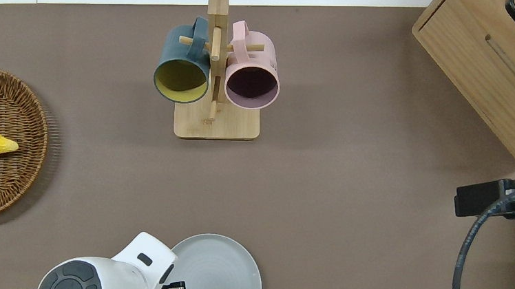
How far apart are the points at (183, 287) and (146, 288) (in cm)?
13.9
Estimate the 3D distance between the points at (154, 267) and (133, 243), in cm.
4.5
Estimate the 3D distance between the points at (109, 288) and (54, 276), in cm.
5.9
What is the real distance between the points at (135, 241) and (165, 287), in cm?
11.5
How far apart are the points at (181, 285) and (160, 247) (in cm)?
12.3
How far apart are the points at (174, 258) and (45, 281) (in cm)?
18.7
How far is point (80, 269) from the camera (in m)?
0.504
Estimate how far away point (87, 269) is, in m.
0.505
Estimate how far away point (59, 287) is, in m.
0.495
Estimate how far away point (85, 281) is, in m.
0.496
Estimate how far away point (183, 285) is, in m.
0.749
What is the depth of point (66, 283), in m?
0.497
